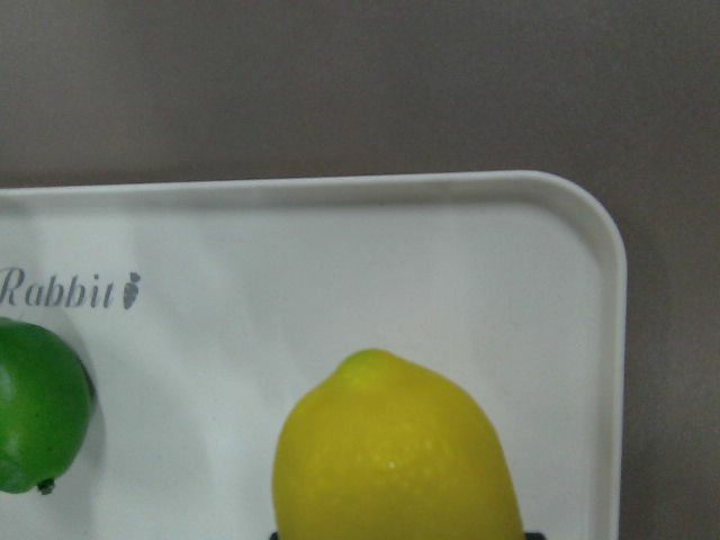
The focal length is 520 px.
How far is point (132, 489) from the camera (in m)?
0.238
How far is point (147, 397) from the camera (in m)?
0.231
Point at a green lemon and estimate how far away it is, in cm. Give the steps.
Pixel: (46, 390)
Edge pixels: (46, 330), (46, 493)
Size in the image = 493 - 330 = 163 px
True size ≈ 6.8 cm
Distance from the camera = focal length × true size / size in the image = 520 × 6.8 / 163 = 21.7 cm
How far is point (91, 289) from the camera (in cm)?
23.2
